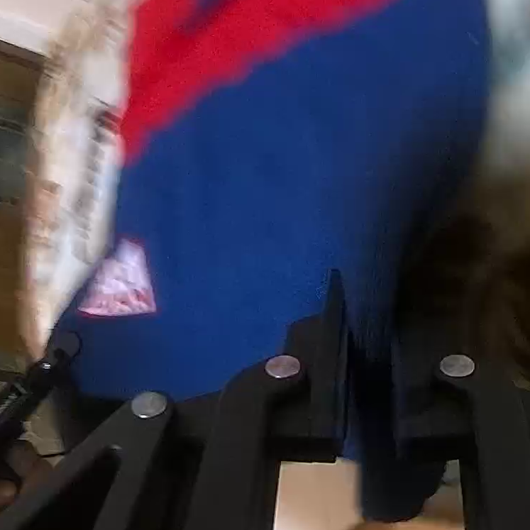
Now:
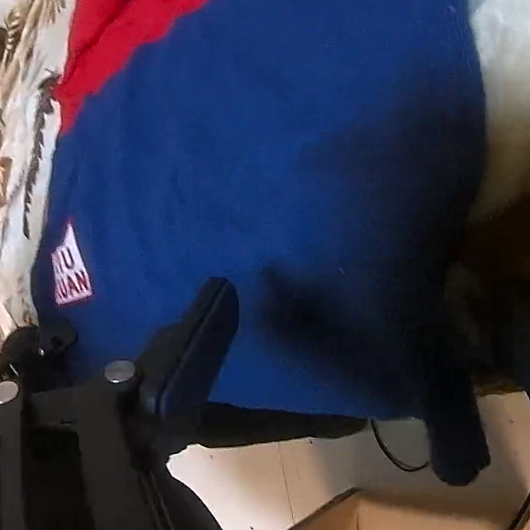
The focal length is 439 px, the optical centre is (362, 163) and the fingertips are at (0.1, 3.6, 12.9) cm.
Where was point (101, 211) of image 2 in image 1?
[165, 238]
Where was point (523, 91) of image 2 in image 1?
out of view
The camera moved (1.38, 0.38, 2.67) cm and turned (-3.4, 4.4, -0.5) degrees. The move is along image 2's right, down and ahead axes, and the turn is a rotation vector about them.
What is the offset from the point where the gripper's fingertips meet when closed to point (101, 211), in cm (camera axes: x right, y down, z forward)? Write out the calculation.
Same point in image 1: (165, 238)
Lens distortion: too large to triangulate
Depth ≈ 23.6 cm
Right of the camera ≈ -16.2 cm
Down from the camera ≈ 3.0 cm
From the fingertips = (right, down, depth) − fingertips = (-16.2, 3.0, 23.6) − (0.1, 3.6, 12.9) = (-16.3, -0.6, 10.7) cm
Is that point where the fingertips would close? no
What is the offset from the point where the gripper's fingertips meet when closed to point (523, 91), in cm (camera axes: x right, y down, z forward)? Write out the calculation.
Same point in image 1: out of view, so can't triangulate
Depth ≈ 11.1 cm
Right of the camera ≈ 4.3 cm
Down from the camera ≈ -2.0 cm
From the fingertips = (right, down, depth) − fingertips = (4.3, -2.0, 11.1) − (0.1, 3.6, 12.9) = (4.2, -5.6, -1.8) cm
Is that point where the fingertips would close? no
